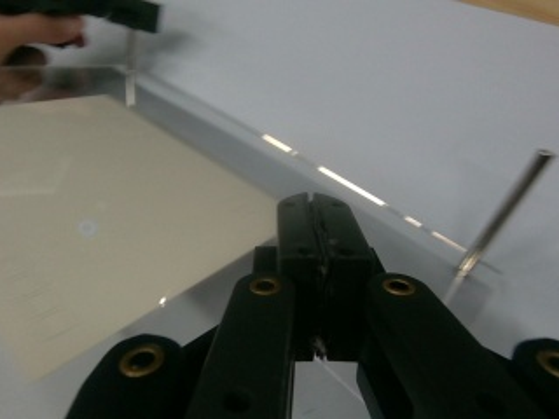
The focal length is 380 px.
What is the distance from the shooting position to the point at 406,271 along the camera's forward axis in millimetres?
203

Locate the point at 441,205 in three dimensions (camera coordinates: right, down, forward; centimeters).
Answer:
(9.2, -0.3, 21.8)

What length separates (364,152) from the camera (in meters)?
0.25

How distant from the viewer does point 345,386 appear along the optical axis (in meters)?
0.18

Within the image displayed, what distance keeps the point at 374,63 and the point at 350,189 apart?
114 mm

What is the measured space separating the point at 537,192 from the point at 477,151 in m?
0.04

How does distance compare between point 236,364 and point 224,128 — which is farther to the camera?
point 224,128

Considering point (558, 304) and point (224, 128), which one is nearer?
point (558, 304)

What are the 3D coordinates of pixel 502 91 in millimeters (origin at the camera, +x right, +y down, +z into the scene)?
(146, -77, 250)

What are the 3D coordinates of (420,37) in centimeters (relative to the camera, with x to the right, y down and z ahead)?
(10.8, -13.2, 29.2)

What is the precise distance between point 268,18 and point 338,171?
0.626 feet

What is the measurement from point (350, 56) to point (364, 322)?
264mm

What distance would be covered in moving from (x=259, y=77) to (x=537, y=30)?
203 mm

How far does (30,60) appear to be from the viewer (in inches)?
11.50

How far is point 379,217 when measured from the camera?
0.22m

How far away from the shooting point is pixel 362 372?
77mm

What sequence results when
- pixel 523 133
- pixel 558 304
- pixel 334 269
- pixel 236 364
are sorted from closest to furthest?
pixel 236 364 → pixel 334 269 → pixel 558 304 → pixel 523 133

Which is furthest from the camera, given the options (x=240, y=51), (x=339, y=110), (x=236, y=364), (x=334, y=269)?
(x=240, y=51)

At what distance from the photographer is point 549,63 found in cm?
25.3

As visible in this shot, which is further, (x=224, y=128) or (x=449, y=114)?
(x=224, y=128)

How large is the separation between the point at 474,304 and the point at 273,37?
264 mm

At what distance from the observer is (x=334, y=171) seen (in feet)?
0.80

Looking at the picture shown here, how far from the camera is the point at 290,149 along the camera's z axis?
26.3 centimetres
